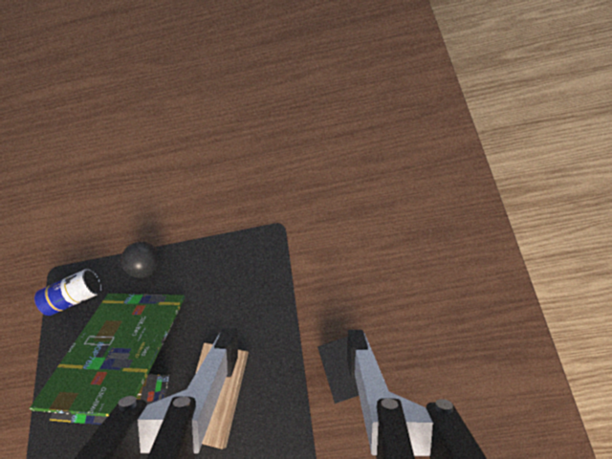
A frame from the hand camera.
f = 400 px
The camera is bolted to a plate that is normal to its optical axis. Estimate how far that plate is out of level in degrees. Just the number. 23
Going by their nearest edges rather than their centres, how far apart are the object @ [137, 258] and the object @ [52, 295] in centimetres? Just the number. 4.4
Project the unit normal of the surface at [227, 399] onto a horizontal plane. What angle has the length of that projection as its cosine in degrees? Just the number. 90
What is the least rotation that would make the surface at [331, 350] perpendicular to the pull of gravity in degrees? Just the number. 0
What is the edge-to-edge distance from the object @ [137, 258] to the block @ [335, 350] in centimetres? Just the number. 21.0
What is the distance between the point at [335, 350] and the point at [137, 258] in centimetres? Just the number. 24.1
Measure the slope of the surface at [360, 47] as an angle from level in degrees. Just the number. 0
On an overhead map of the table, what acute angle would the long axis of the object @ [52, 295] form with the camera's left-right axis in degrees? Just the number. 22
